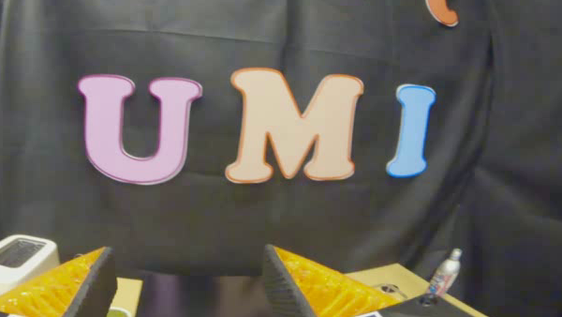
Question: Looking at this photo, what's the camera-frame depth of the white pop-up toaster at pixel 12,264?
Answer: 36.8 centimetres

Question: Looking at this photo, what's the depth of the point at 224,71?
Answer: 68.7 centimetres

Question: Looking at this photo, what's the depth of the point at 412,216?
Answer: 93.9 centimetres

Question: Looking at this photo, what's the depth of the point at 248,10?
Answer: 67.9 centimetres

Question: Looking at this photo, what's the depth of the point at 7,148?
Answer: 54.3 centimetres

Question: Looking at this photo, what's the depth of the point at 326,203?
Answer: 82.9 centimetres

